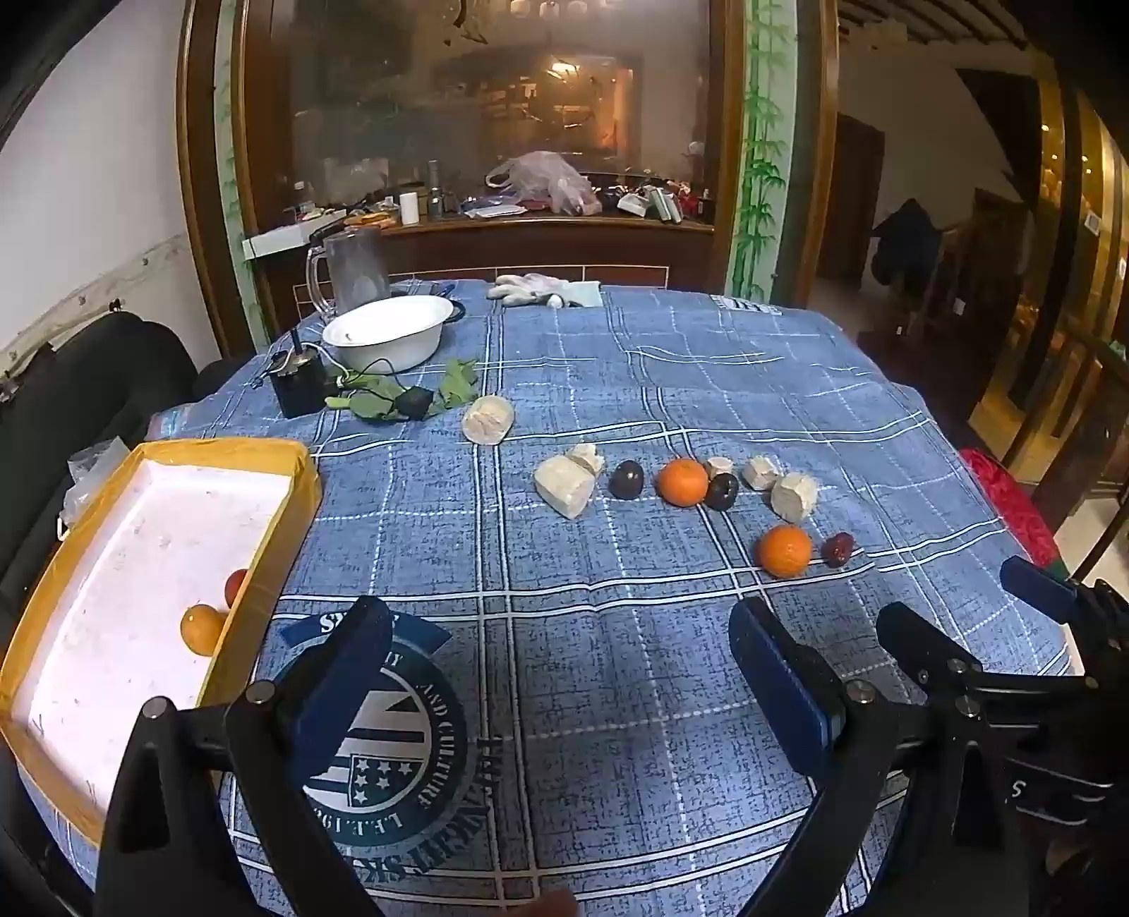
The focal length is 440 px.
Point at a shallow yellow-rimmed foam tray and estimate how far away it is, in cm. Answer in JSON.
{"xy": [185, 513], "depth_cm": 26.7}
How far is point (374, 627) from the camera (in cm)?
9.6
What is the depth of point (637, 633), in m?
0.22
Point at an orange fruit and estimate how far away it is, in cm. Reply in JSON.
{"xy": [684, 482], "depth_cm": 28.9}
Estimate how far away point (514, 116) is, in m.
0.79
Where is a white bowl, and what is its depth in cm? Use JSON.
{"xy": [386, 323], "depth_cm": 47.9}
